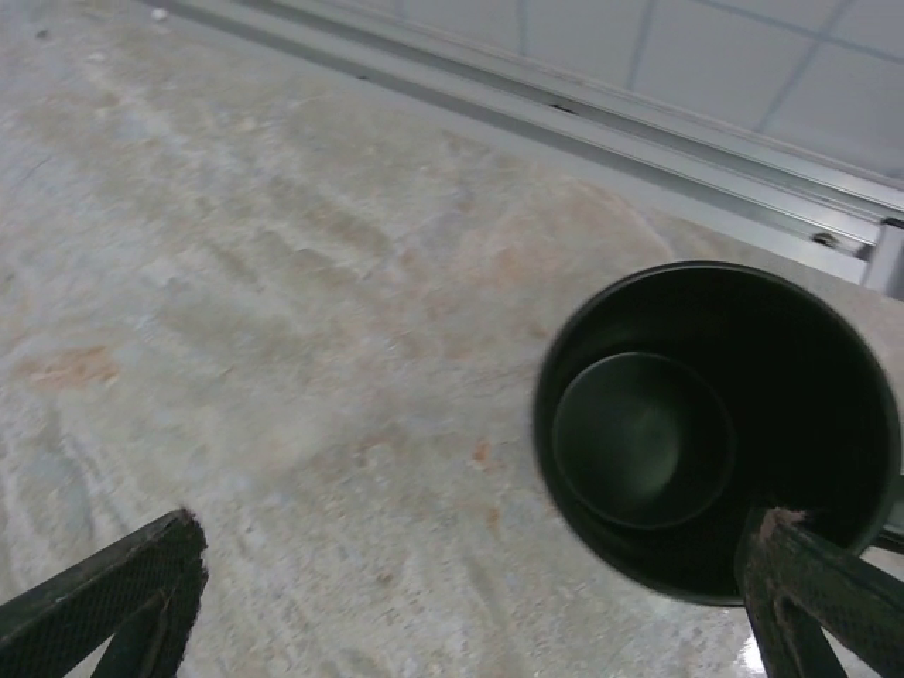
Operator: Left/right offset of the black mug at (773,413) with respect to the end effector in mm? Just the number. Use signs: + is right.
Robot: 100
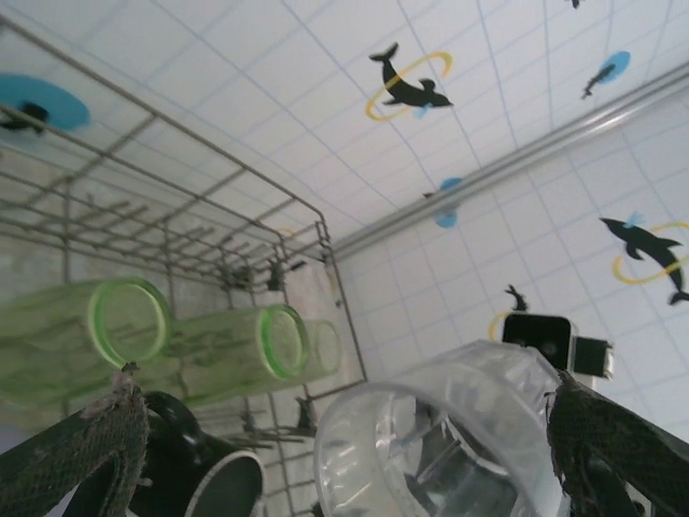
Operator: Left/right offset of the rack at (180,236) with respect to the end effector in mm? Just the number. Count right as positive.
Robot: -195
